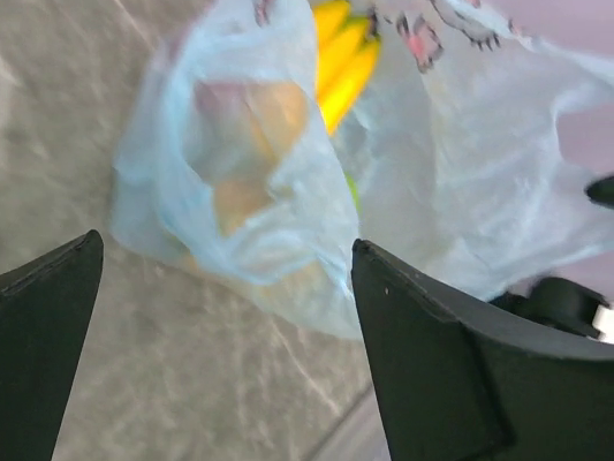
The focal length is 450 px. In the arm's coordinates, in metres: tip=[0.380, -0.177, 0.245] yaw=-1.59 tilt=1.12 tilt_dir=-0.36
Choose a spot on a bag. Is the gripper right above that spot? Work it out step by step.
Bag: pixel (257, 203)
Spot straight below the gripper: (65, 248)
Offset right in the picture ≈ 0.072 m
Offset up in the picture ≈ 0.027 m
Picture right, in the arm's axes = (cos(yaw), sin(yaw)) = (cos(-1.59), sin(-1.59)) = (-0.019, -1.000)
Picture up, in the arm's axes = (-sin(yaw), cos(yaw)) = (1.000, -0.019)
Move = offset right × picture right + offset up × picture up = 0.072 × (-0.019, -1.000) + 0.027 × (1.000, -0.019) = (0.026, -0.073) m
Target = tip + move = (0.380, -0.177) + (0.026, -0.073) = (0.406, -0.250) m
Distance to move = √(0.026² + (-0.073)²) = 0.077 m
Lined up (within 0.02 m)? 0.077 ≥ 0.02, so no
